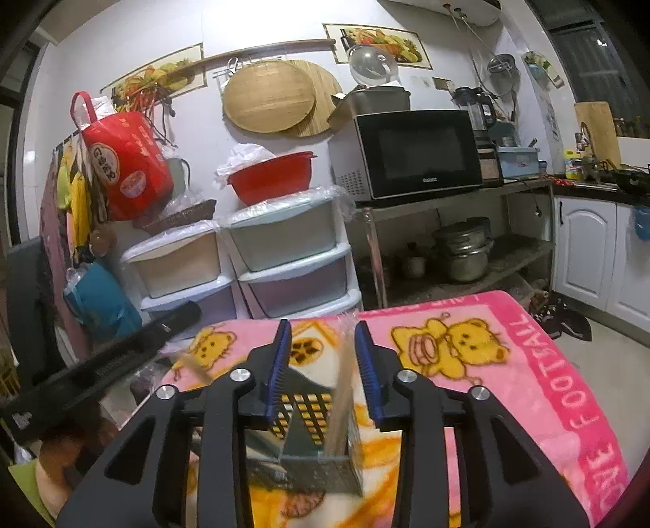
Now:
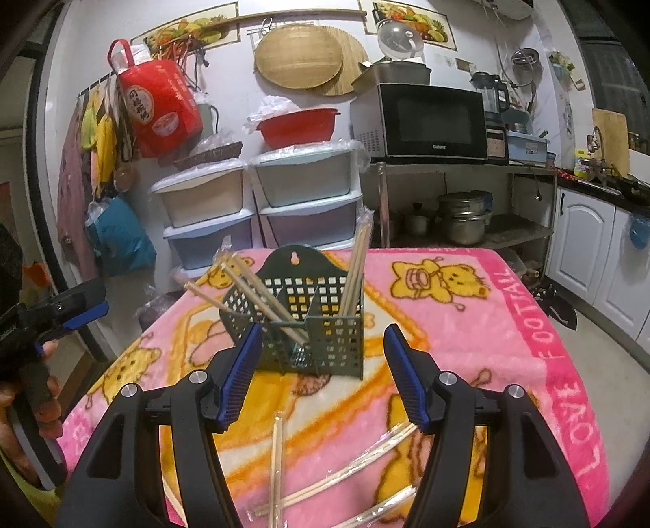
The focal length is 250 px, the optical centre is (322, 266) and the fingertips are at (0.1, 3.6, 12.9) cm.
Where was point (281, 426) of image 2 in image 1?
out of view
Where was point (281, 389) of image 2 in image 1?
[268, 510]
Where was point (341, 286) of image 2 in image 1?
[325, 403]
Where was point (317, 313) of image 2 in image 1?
[297, 449]
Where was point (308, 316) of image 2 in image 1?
[285, 454]
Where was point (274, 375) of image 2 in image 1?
[259, 491]
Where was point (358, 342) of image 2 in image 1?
[352, 464]
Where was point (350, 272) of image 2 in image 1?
[337, 389]
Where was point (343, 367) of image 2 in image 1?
[338, 488]
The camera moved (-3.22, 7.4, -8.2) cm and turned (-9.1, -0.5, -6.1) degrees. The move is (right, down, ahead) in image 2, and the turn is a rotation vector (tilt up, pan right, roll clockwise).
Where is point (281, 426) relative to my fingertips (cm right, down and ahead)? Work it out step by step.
Match in image 1: out of view, so can't triangulate
Depth by eye ≈ 24.6 cm
Right of the camera ≈ -4.7 cm
Down from the camera ≈ 18.6 cm
Offset = (right, down, depth) - fingertips = (-4.7, 18.6, 24.6) - (0.1, 3.6, 12.9) = (-4.8, 15.0, 11.7) cm
If I closed now, would that point be between the fingertips? no
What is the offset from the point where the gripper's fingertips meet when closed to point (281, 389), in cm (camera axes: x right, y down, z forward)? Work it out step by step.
Match in image 1: (268, 510)
Lens distortion: too large to triangulate
Depth by eye ≈ 29.9 cm
Right of the camera ≈ -5.5 cm
Down from the camera ≈ 16.3 cm
Offset = (right, down, depth) - fingertips = (-5.5, 16.3, 29.9) - (0.1, 3.6, 12.9) = (-5.6, 12.7, 17.0) cm
If I closed now, would that point be between the fingertips? no
